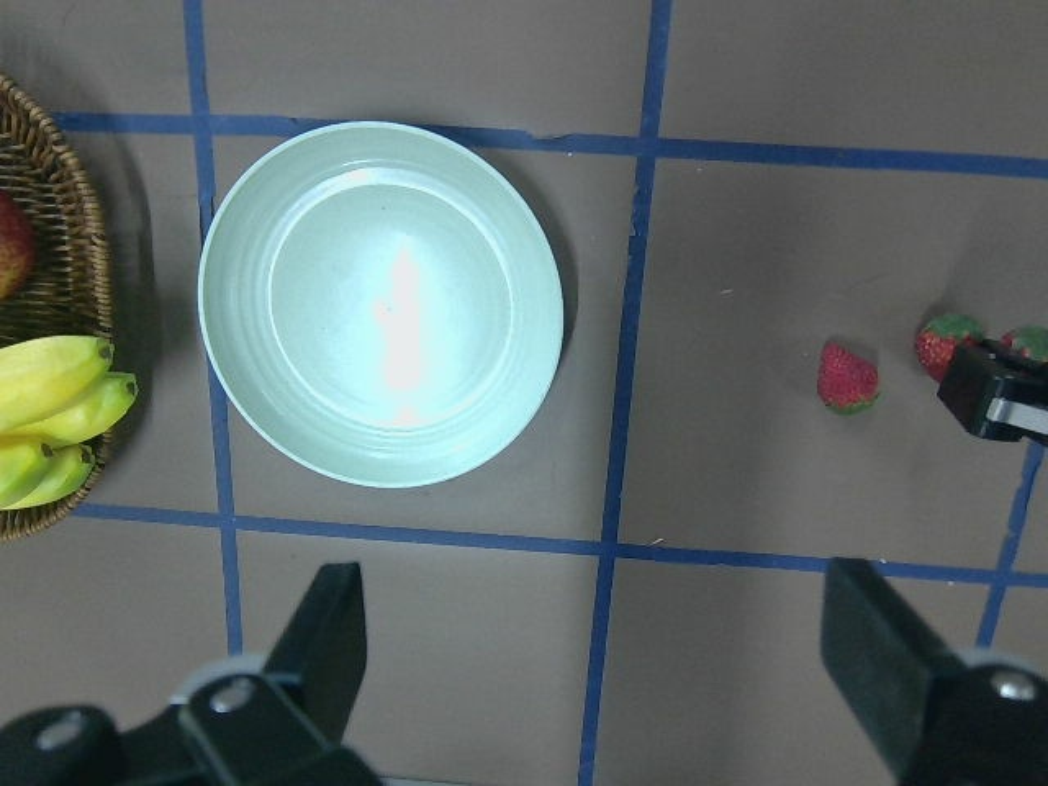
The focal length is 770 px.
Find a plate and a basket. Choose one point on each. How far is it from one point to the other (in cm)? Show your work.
Plate: pixel (380, 290), depth ≈ 42.4 cm
Basket: pixel (67, 295), depth ≈ 43.0 cm
Offset in the image plane ≈ 17.8 cm
Depth offset = 43.0 − 42.4 = 0.6 cm
Total distance = √(offset in the image plane² + depth offset²) = √(17.8² + 0.6²) = 17.8 cm
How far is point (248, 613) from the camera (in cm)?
49.7
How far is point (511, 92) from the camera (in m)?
0.396
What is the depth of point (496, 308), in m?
0.421
